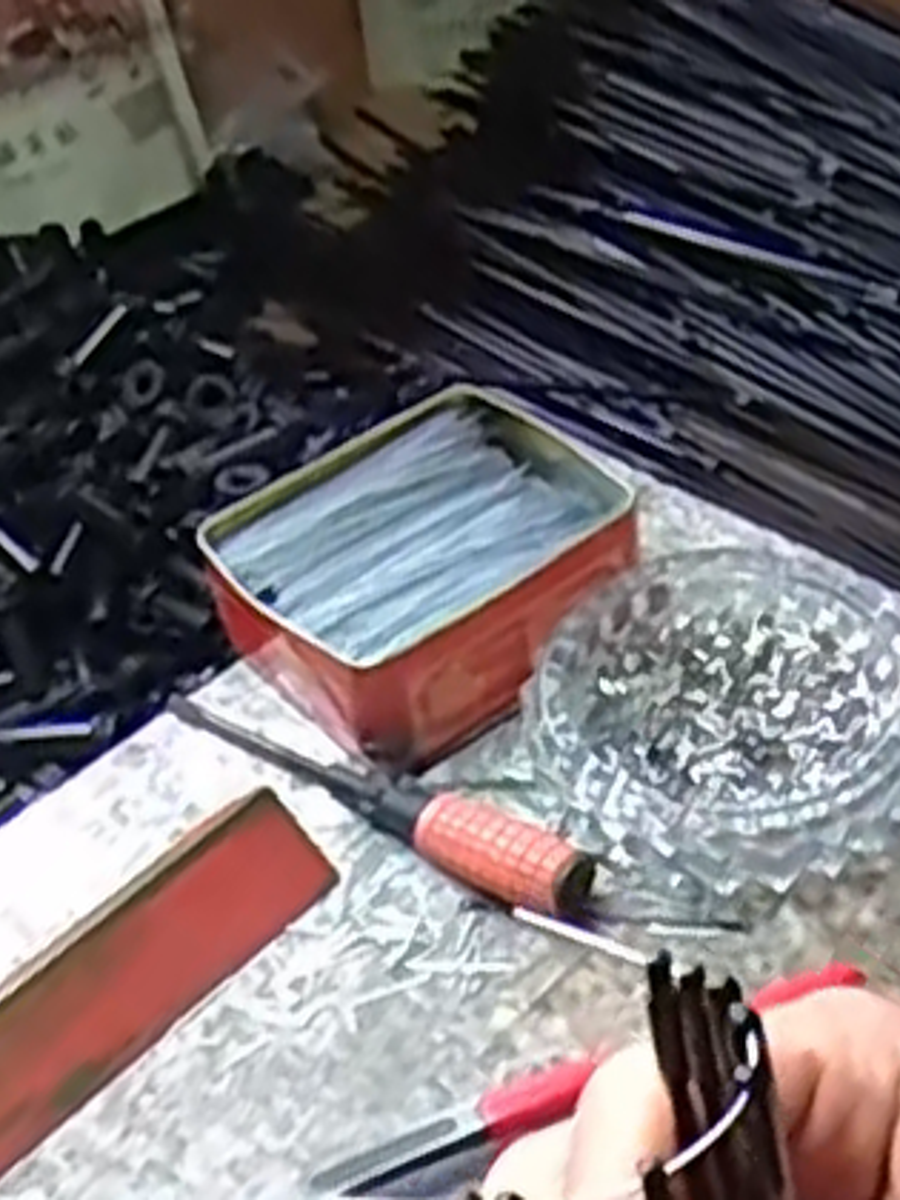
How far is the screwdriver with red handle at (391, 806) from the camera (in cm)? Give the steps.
Edge pixels: (173, 697), (590, 907)
Real span ≈ 14.1 cm
Apparent span = sqrt((590 - 173)^2 + (907 - 697)^2) = 467 px
Focal length ≈ 1650 px
Distance from the camera = focal length * real span / apparent span = 1650 * 14.1 / 467 = 49.8 cm
